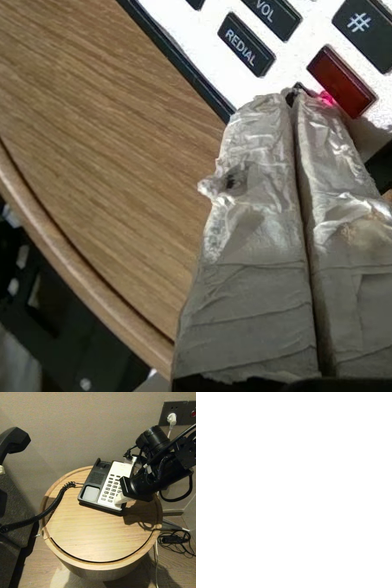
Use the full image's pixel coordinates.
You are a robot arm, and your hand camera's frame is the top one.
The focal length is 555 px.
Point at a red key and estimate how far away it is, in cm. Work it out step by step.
Location: (340, 81)
Edge pixels: (315, 56), (365, 110)
Apparent size = √((365 - 315)² + (110 - 56)²) = 74 px
Physical size ≈ 1.5 cm
Depth = focal length · physical size / apparent size = 555 · 1.5 / 74 = 11.2 cm
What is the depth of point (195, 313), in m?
0.076
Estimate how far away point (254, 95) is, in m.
0.127
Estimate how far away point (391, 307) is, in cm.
7.4
